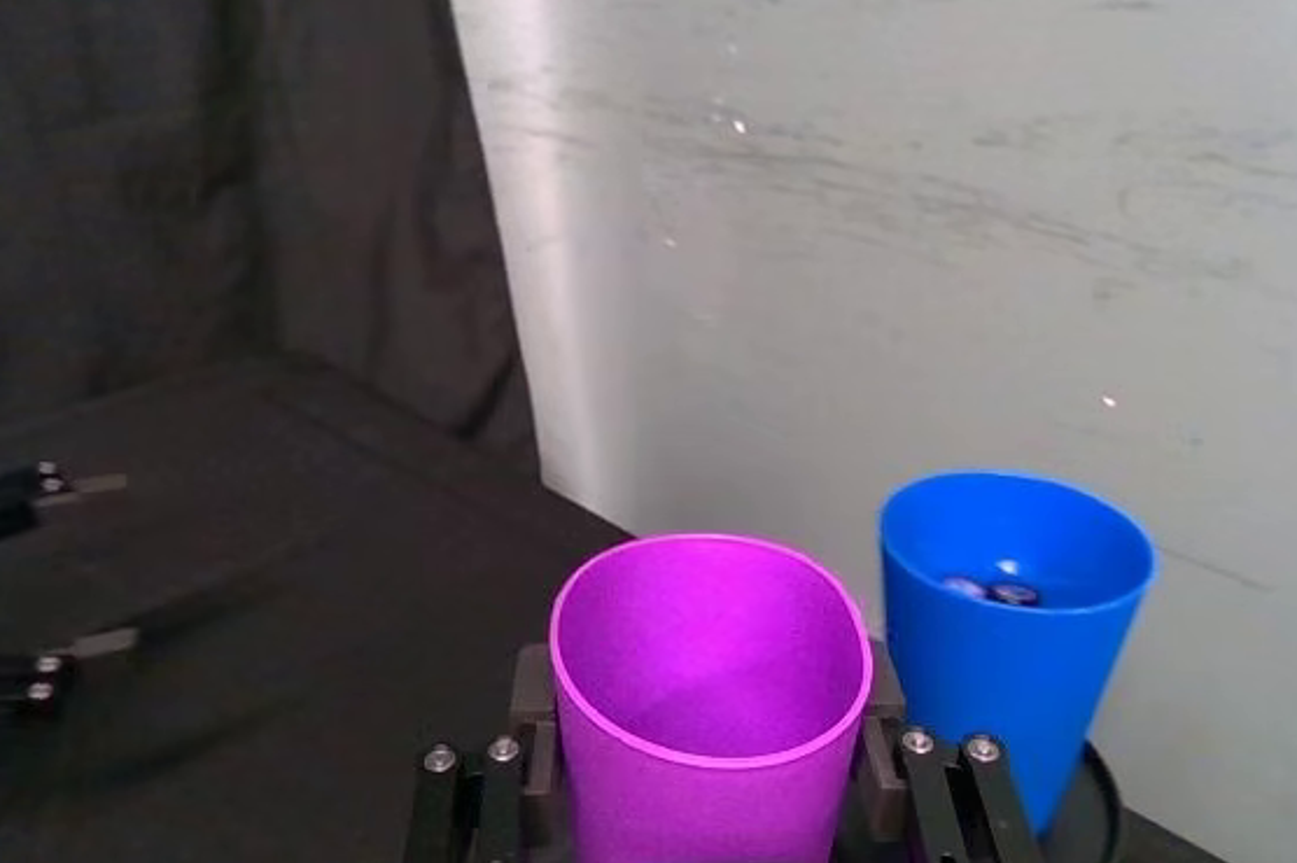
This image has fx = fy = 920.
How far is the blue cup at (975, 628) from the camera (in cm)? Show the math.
Actual size ≈ 5.4 cm
Endpoints: (883, 591), (1110, 683)
Size in the image = √((1110 - 883)² + (683 - 591)²) = 245 px
Distance = focal length × actual size / size in the image = 920 × 5.4 / 245 = 20.3 cm
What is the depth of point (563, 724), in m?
0.145
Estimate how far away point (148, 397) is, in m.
0.735
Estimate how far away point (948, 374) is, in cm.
66.2
